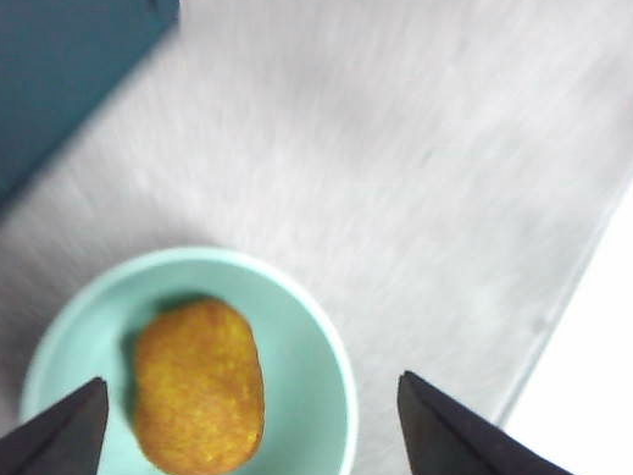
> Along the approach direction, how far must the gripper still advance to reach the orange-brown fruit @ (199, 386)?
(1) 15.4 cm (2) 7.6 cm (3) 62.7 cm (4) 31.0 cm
(2) 7.6 cm
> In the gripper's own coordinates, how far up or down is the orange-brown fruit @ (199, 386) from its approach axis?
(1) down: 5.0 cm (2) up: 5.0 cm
(1) down: 5.0 cm
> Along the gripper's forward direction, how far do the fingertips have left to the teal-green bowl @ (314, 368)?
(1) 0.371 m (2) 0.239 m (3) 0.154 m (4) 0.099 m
(4) 0.099 m
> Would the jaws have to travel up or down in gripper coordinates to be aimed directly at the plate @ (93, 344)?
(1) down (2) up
(1) down
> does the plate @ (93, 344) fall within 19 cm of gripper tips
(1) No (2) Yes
(2) Yes
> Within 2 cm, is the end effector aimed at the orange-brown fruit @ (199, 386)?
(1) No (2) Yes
(1) No
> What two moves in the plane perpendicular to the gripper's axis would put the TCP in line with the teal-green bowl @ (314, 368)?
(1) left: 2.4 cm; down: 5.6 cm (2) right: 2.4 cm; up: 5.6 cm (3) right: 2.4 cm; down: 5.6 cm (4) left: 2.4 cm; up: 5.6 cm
(3) right: 2.4 cm; down: 5.6 cm
